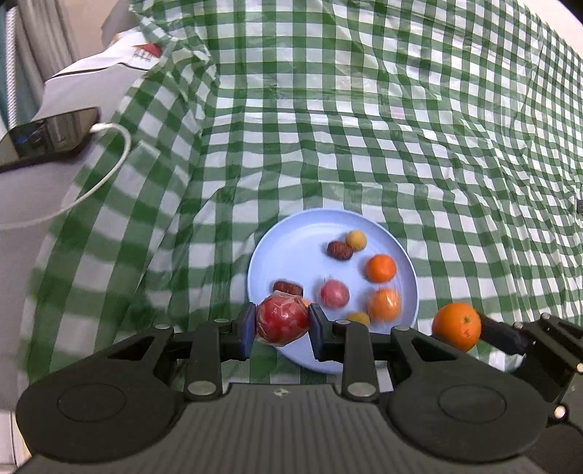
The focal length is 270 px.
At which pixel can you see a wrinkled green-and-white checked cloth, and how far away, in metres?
[401,127], 0.486 metres

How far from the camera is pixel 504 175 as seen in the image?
443mm

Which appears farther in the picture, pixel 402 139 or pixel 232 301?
pixel 402 139

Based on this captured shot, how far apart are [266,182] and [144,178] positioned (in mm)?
171

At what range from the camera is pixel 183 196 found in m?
0.326

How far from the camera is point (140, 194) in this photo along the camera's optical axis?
268mm

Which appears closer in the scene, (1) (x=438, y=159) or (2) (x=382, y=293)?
(2) (x=382, y=293)

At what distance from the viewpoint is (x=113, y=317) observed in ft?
0.591

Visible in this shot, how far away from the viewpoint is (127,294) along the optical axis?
0.665ft

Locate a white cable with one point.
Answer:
[109, 171]

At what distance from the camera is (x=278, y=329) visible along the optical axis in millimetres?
140

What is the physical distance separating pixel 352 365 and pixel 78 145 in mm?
279

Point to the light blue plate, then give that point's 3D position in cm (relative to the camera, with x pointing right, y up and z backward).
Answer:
(292, 240), at (1.1, 0.3, -33.2)

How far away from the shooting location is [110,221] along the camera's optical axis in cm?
22.7

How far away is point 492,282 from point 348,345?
0.385 m

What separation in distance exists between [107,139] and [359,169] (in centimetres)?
36.6

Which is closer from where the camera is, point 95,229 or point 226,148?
point 95,229

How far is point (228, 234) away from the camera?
33.7cm

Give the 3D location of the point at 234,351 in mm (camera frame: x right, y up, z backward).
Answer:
(-18, -40, -94)

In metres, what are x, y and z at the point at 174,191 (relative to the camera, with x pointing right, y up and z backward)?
(-0.133, 0.063, -0.309)
